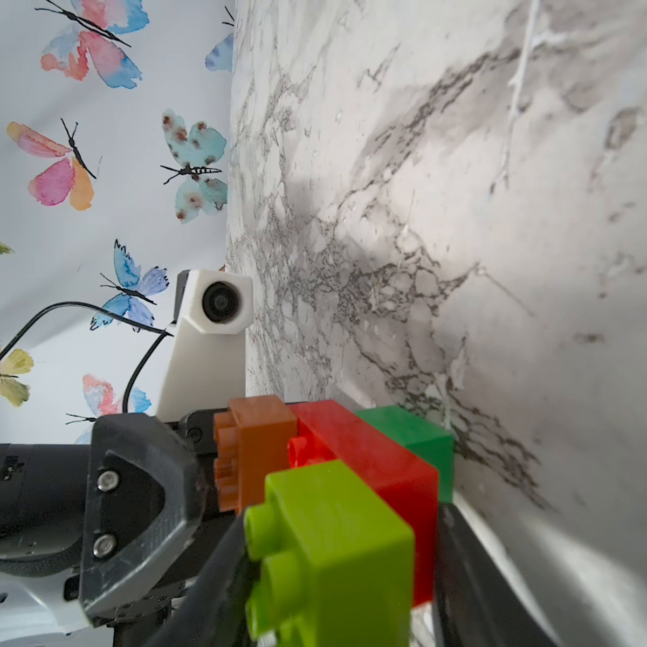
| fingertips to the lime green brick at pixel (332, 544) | 3.6 centimeters |
